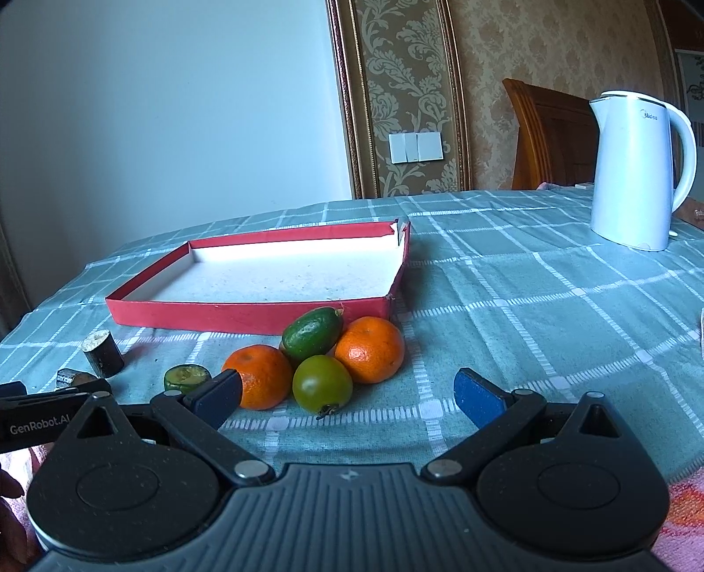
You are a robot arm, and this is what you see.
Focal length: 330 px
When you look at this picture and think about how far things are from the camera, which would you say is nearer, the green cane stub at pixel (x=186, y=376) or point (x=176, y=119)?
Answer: the green cane stub at pixel (x=186, y=376)
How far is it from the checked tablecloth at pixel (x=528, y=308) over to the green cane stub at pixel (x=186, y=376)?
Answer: around 27.6 centimetres
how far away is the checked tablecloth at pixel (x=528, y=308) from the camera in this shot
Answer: around 26.0 centimetres
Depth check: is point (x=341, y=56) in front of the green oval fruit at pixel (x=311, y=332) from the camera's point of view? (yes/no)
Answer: no
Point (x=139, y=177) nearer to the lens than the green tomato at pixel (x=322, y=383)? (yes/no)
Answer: no
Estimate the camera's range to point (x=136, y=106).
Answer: around 70.4 centimetres
